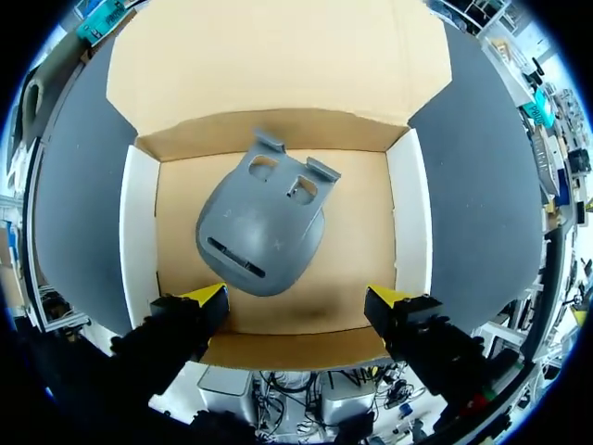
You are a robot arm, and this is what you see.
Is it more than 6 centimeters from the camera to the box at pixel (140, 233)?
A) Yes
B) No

A

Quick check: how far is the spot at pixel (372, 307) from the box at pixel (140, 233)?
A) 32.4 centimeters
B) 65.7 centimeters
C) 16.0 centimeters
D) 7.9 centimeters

C

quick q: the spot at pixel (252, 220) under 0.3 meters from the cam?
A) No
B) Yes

B

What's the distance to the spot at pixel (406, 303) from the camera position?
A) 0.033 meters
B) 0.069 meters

B

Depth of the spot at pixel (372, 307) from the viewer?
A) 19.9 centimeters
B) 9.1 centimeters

B

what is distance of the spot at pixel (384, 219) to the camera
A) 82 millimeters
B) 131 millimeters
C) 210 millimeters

B

